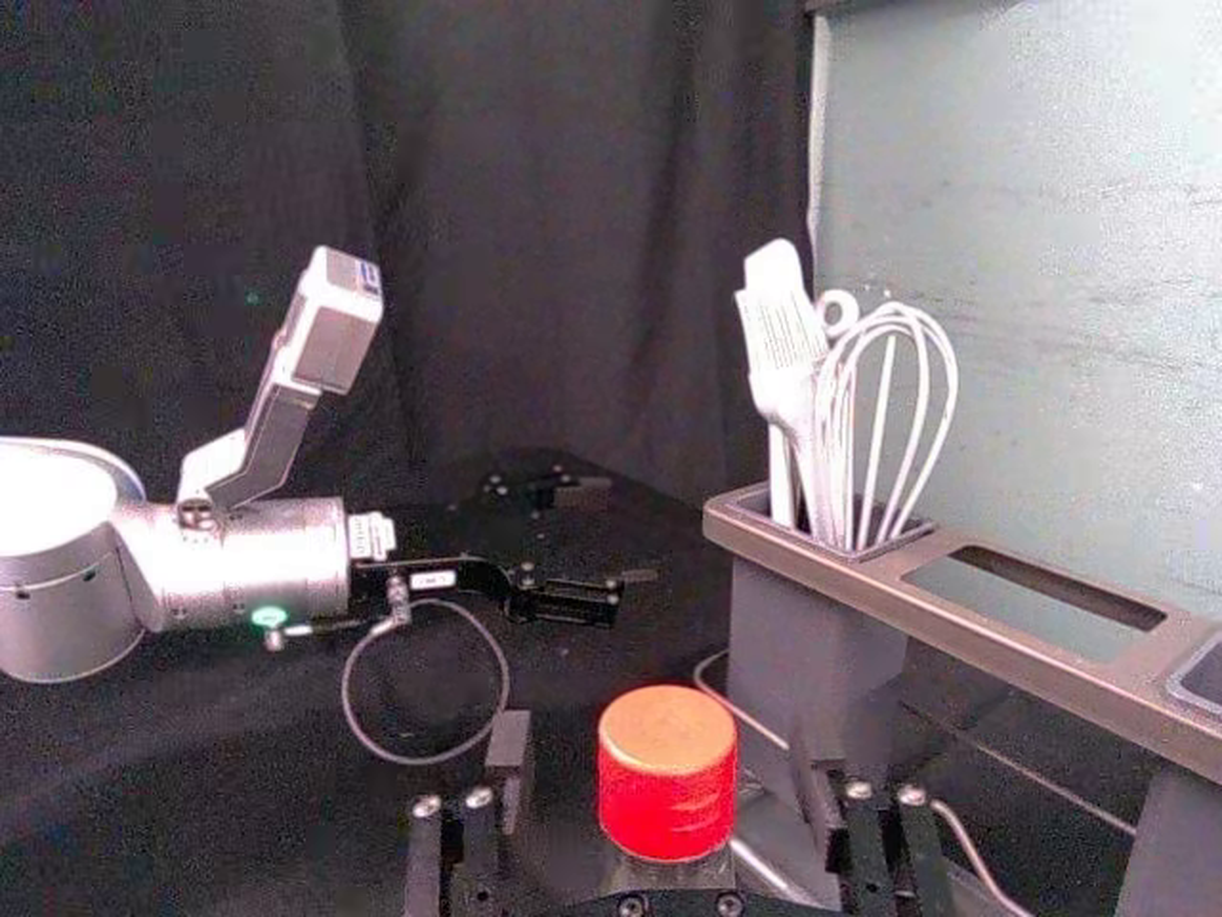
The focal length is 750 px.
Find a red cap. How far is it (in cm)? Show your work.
Pixel: (667, 770)
Opposite edges: (667, 684), (667, 864)
Span in pixels = 864 - 684 = 180 px
Physical span ≈ 3.6 cm
Distance = focal length · physical span / span in pixels = 750 · 3.6 / 180 = 15.0 cm
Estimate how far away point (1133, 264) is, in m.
0.651
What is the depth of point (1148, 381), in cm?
66.2
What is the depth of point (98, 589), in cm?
30.8
